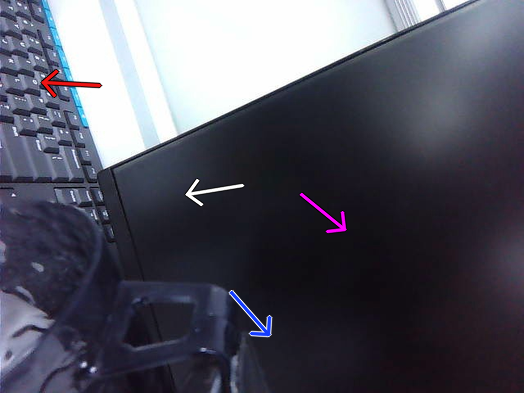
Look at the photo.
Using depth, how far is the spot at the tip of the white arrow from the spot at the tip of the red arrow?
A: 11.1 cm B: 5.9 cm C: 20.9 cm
C
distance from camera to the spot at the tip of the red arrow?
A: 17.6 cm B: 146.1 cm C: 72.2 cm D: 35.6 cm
D
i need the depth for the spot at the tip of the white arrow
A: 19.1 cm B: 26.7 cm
B
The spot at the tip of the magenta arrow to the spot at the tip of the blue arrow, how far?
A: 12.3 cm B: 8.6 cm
B
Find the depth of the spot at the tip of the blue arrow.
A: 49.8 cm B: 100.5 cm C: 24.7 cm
C
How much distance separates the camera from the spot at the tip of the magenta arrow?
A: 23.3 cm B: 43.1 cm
A
